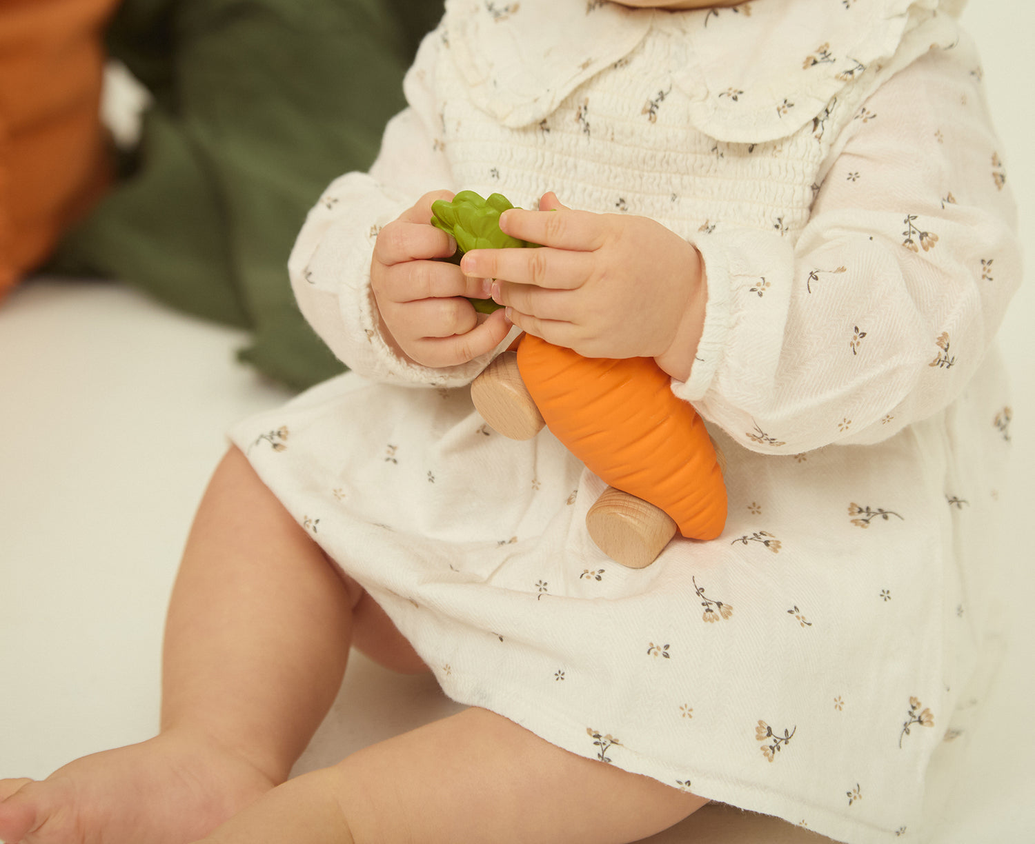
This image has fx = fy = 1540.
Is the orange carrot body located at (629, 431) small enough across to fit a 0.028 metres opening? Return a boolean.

false

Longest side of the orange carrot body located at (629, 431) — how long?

approx. 105 millimetres

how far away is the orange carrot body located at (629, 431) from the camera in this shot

approx. 596 millimetres

